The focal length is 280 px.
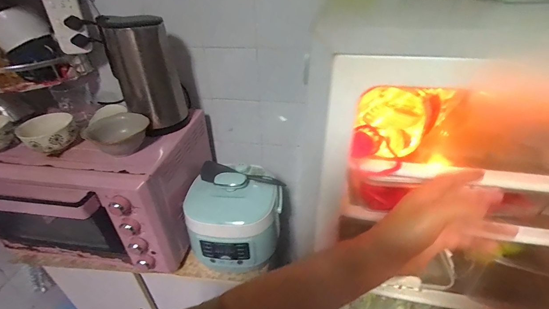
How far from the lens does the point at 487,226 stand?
28.2 centimetres

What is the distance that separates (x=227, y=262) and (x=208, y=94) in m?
0.479

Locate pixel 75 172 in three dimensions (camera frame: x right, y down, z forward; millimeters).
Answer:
(-425, 39, 594)

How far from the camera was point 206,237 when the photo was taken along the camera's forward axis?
0.646 meters

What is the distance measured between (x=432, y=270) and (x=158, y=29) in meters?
0.791

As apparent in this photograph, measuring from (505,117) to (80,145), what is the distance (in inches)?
32.97

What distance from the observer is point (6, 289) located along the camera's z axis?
83.2 cm

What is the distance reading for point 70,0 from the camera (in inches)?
28.09

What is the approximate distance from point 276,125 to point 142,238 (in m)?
0.501

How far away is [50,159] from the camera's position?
0.628 m

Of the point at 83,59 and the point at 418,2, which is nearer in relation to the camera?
the point at 418,2

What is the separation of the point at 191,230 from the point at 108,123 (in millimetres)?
308

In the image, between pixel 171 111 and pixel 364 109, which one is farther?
pixel 171 111

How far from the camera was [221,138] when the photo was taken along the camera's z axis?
2.972 ft

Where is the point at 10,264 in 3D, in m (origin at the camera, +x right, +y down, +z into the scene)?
(-0.750, 0.313, 0.787)

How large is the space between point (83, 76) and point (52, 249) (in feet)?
1.548

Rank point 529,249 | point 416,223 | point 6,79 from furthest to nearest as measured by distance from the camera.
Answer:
point 6,79 → point 529,249 → point 416,223

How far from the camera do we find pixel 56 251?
741mm

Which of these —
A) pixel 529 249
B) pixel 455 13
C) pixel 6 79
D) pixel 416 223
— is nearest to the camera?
pixel 416 223

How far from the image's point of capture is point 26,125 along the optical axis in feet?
1.988

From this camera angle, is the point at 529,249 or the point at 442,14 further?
the point at 529,249

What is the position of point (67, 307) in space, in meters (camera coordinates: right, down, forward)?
(-0.734, 0.542, 0.981)

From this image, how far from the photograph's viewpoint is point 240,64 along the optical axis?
806 millimetres
